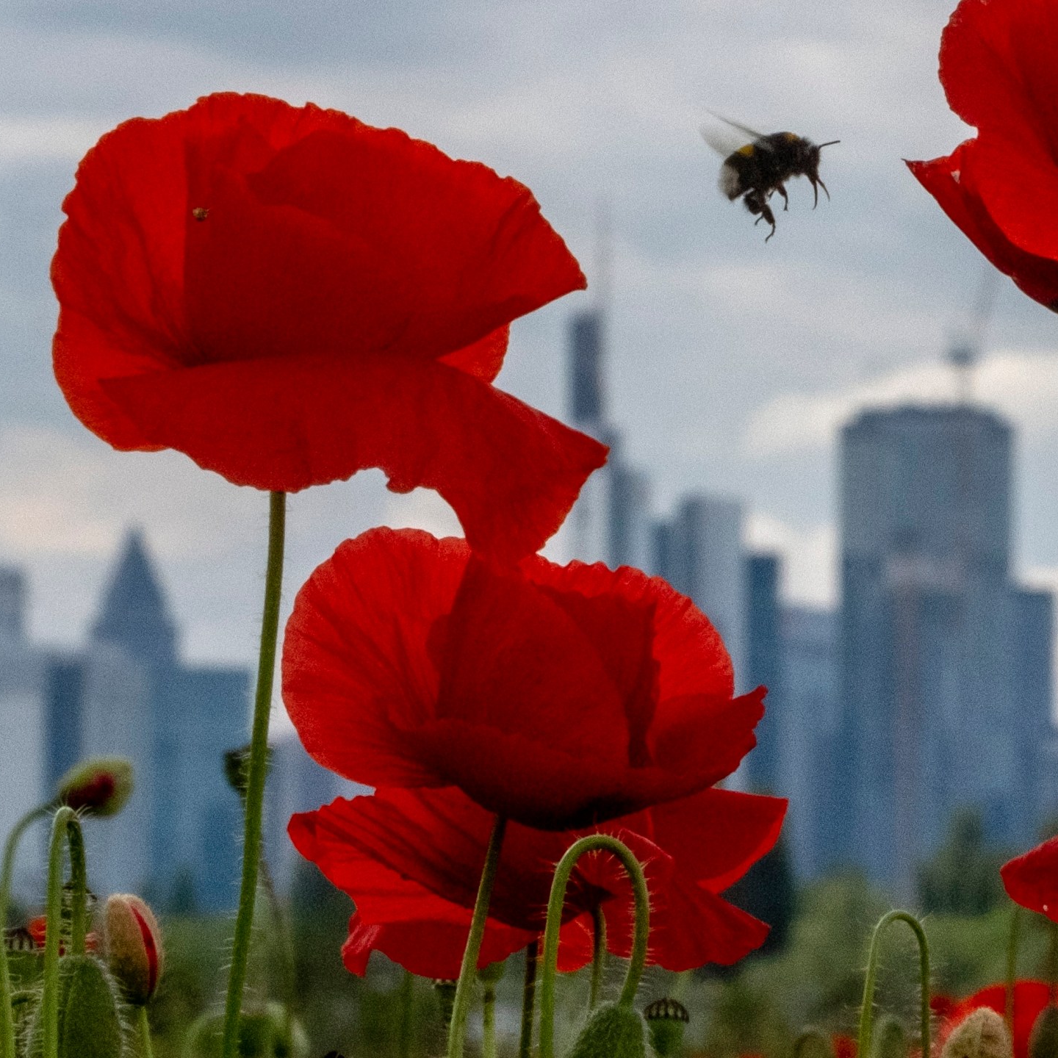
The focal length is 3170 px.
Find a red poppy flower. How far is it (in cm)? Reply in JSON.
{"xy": [313, 309], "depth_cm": 43.5}
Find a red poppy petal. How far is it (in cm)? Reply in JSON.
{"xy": [373, 430], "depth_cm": 42.3}
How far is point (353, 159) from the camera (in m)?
0.437
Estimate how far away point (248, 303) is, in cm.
43.7
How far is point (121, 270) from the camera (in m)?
0.441
